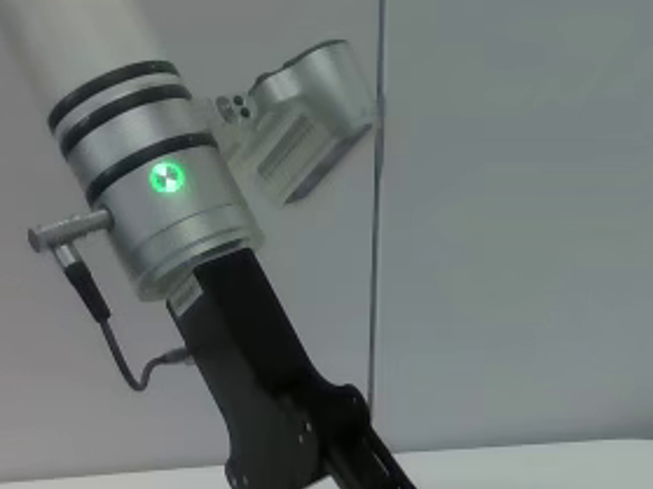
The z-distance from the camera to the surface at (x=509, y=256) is 36.4 in.
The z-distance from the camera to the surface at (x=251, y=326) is 23.5 in.
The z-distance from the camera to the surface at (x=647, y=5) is 36.7 in.
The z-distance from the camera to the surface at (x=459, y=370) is 36.3 in.
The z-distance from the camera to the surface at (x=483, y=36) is 35.3 in.
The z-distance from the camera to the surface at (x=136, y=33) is 24.3 in.
